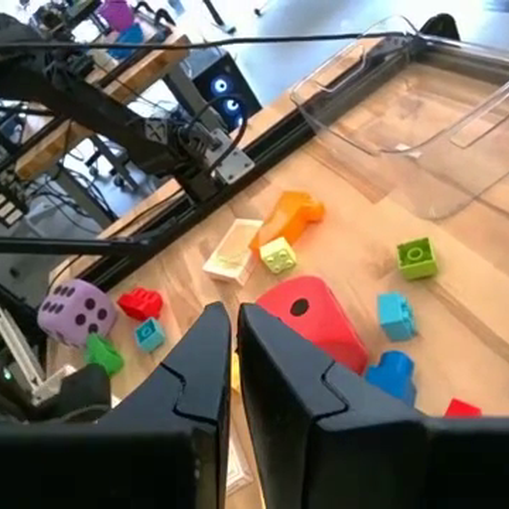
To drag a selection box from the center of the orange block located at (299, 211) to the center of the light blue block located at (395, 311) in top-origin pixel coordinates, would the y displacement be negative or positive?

Positive

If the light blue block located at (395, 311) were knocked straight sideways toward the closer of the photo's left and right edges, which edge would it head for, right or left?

Right

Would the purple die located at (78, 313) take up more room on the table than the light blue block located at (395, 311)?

Yes

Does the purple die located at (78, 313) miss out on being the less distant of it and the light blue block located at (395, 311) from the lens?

Yes

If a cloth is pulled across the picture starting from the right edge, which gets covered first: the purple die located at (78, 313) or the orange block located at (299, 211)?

The orange block

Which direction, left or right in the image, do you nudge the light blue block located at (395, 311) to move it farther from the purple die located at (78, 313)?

Right

